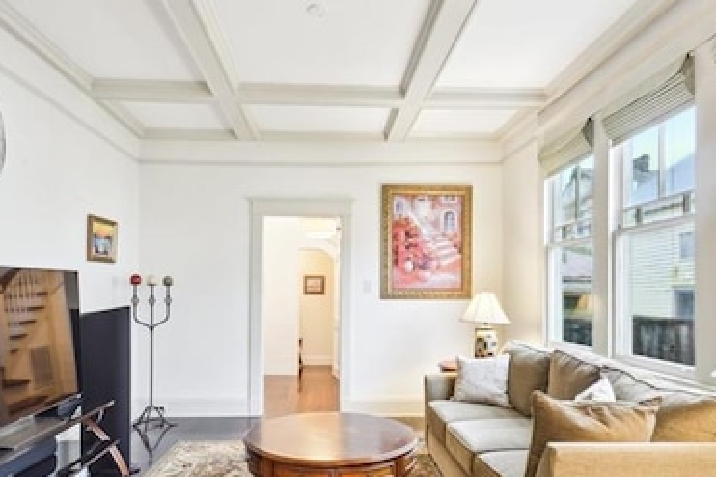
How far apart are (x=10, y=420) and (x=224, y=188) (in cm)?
325

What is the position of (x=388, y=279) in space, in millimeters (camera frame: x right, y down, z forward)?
(323, 463, 5270)

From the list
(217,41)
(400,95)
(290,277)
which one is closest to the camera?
(217,41)

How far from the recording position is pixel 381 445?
8.14ft

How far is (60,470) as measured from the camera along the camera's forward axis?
2640 mm

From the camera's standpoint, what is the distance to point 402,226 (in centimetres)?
532

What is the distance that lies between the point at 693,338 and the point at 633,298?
646 mm

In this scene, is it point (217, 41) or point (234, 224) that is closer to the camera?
point (217, 41)

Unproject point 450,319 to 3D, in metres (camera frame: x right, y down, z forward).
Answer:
(0.99, 0.90, 5.28)

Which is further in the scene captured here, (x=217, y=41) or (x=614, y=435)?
(x=217, y=41)

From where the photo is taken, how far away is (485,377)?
11.4 feet

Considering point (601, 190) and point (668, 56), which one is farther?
point (601, 190)

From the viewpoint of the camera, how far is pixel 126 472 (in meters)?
3.12

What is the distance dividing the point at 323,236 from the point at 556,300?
4.62 m

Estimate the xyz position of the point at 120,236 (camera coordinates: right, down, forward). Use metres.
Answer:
(-2.27, 0.01, 4.68)

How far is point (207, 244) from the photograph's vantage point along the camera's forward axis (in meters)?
5.16

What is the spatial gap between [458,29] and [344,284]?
2.86 m

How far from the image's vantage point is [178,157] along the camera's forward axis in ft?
17.0

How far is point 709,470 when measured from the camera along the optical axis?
5.56 ft

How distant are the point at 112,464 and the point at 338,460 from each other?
1.98 m

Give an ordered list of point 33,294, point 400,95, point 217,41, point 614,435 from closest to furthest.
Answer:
point 614,435
point 33,294
point 217,41
point 400,95

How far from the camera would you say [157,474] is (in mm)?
3232

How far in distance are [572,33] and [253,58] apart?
2092mm
